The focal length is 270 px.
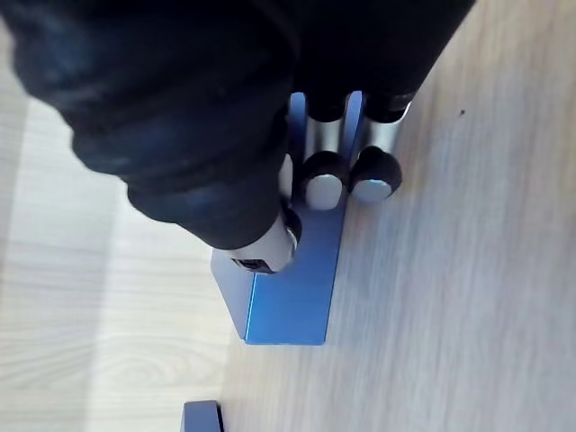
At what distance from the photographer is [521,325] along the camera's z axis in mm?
72

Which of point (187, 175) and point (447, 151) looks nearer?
point (187, 175)

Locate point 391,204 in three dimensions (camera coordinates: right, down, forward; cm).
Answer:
(4.9, -1.0, 11.9)

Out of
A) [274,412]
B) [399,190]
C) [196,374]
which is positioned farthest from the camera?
[196,374]

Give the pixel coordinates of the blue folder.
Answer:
(290, 307)

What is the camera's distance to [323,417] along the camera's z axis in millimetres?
148

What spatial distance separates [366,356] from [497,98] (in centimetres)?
10.9

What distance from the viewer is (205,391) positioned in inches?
12.54

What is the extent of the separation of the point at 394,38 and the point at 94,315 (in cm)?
33.4

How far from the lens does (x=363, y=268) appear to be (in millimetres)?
131

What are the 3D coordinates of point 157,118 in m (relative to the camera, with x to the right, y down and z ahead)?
(-0.020, -0.018, 0.044)

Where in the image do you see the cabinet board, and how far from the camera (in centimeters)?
(449, 225), 9.3 centimeters

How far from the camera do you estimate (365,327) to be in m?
0.124

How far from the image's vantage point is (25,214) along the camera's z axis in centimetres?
25.4

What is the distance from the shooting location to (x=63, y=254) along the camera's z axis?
10.54 inches

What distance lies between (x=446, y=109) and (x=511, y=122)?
2.5cm

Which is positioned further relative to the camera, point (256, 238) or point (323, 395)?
point (323, 395)

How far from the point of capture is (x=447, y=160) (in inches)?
3.81

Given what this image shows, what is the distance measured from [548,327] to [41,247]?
35.5 cm
